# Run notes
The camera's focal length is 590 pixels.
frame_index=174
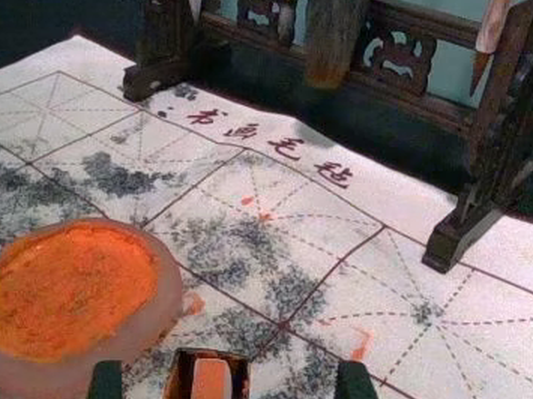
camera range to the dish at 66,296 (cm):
26.2
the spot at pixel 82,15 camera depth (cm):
57.2
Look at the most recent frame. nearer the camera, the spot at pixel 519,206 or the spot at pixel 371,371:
spot at pixel 371,371
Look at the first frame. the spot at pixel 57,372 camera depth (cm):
22.5
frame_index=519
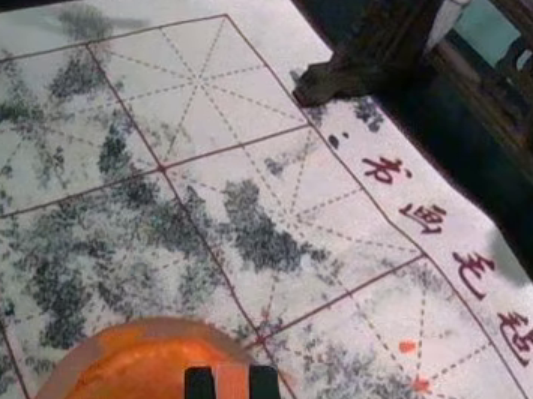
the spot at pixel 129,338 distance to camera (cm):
22.2
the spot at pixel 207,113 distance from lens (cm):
33.2
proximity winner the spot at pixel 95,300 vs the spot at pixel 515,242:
spot at pixel 95,300
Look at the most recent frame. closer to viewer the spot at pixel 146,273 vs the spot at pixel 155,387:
spot at pixel 155,387
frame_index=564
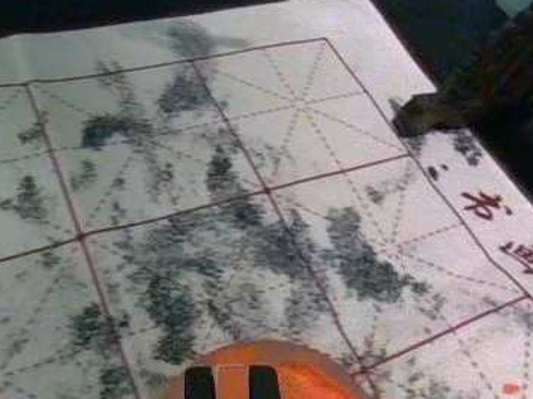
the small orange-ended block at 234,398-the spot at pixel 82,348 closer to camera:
small orange-ended block at 234,398
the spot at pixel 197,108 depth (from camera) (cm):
33.0
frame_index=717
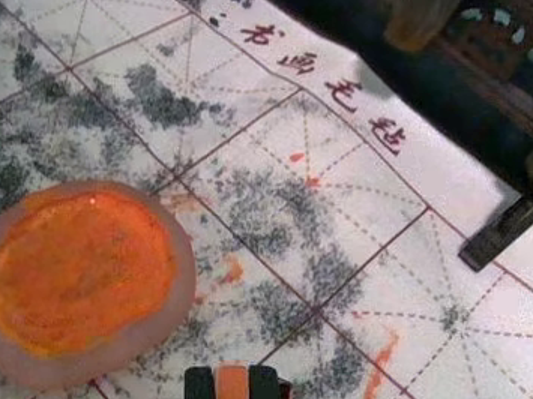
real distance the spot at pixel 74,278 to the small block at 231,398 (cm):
12.1
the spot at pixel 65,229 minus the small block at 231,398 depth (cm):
10.5
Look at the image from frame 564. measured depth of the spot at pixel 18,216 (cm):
26.1
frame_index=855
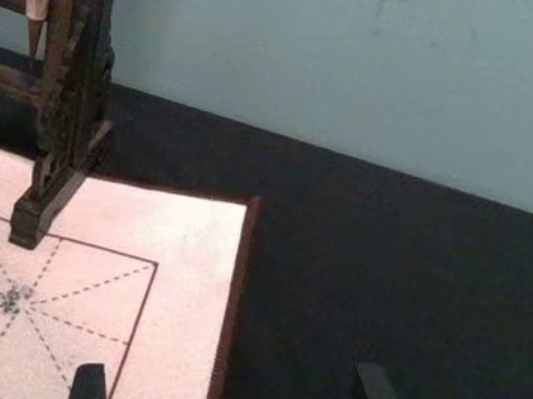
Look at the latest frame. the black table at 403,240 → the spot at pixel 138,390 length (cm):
19.9
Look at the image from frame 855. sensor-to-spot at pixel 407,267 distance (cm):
36.0
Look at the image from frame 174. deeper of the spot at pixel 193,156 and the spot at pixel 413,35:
spot at pixel 193,156
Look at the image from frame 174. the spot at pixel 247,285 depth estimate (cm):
29.4
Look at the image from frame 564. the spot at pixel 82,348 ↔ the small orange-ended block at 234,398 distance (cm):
10.9
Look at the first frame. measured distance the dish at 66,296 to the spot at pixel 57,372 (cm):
4.5
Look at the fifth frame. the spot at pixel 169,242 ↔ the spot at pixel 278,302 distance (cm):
6.5
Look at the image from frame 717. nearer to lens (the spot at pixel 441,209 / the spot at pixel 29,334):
spot at pixel 29,334
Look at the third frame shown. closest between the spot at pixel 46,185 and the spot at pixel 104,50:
spot at pixel 46,185
